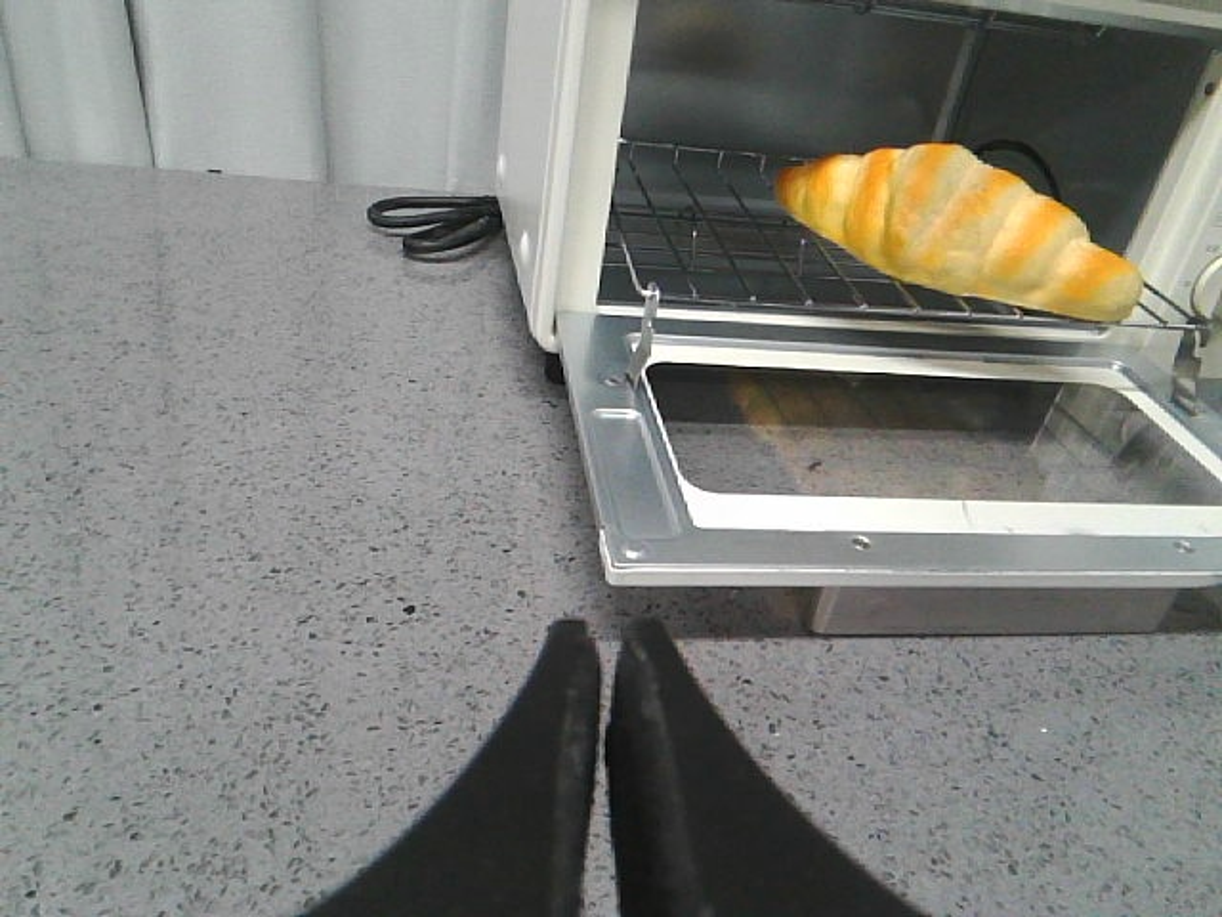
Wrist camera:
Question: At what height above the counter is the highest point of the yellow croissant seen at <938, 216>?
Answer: It reaches 4.8 inches.

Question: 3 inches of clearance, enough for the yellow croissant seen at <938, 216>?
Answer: yes

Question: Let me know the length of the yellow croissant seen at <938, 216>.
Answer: Approximately 5.5 inches.

